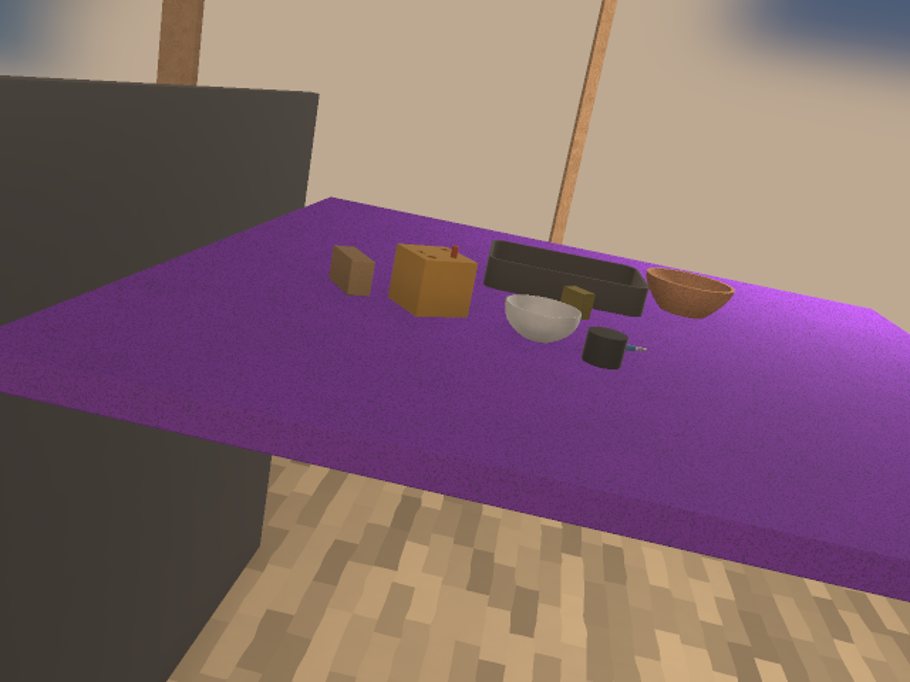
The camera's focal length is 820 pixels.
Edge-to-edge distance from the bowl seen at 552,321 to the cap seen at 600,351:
18 mm
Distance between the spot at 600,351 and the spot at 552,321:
59 mm
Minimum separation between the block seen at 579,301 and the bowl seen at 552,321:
84 mm
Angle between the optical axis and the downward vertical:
73°
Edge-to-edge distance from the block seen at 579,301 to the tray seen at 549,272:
34 mm
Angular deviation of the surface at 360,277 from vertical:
0°
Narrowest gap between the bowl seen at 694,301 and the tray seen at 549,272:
7 mm
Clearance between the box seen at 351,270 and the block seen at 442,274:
23 mm
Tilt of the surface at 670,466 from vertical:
90°
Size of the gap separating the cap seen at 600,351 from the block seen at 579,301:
138 mm
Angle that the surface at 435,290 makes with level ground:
90°
